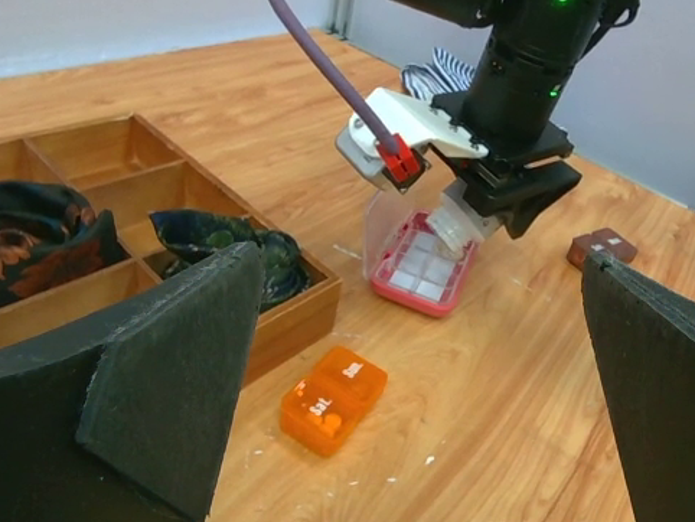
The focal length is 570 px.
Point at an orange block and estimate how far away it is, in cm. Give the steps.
Location: (326, 407)
Edge pixels: (297, 440), (362, 357)
Apparent span = √((362 − 297)² + (440 − 357)²) = 105 px
Physical span ≈ 5.9 cm
Depth = focal length × physical span ÷ apparent span = 570 × 5.9 ÷ 105 = 32.0 cm
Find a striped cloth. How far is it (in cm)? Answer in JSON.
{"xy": [444, 75], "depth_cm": 76.7}
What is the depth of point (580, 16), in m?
0.31
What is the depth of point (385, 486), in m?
0.30
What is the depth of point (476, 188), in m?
0.35
